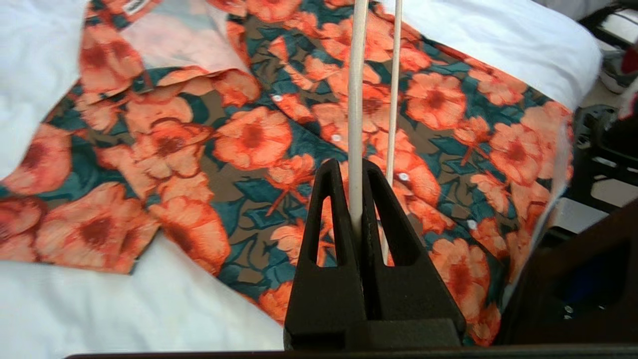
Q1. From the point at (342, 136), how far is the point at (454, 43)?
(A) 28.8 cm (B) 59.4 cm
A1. A

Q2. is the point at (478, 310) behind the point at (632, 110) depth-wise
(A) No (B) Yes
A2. A

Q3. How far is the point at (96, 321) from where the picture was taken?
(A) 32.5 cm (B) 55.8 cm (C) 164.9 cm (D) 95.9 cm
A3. A

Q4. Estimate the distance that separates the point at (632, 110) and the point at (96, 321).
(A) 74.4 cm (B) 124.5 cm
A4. A

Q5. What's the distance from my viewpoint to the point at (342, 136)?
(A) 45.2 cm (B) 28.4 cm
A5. A

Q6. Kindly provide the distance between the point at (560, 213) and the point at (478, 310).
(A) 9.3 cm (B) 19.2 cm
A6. B

